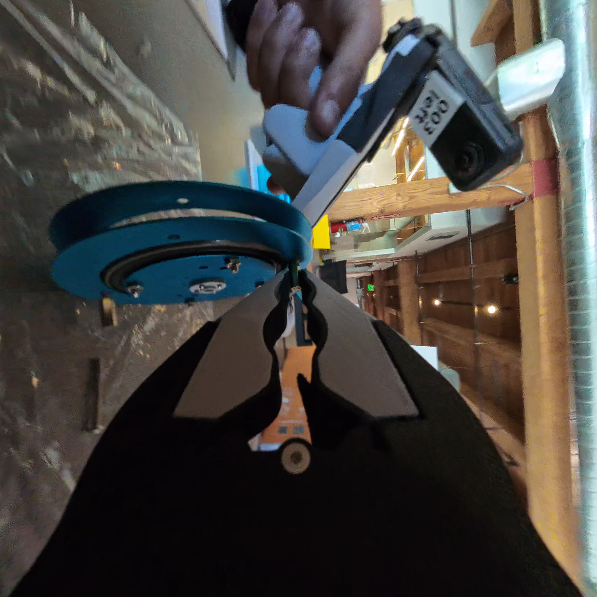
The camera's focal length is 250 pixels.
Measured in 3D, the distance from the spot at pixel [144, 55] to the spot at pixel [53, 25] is 8.1 centimeters.
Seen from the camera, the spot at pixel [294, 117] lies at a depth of 14.2 centimeters.
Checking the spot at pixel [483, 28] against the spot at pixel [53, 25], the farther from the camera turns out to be the spot at pixel [483, 28].
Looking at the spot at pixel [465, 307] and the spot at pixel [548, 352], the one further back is the spot at pixel [465, 307].
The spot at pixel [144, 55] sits 19.2 centimeters from the camera.
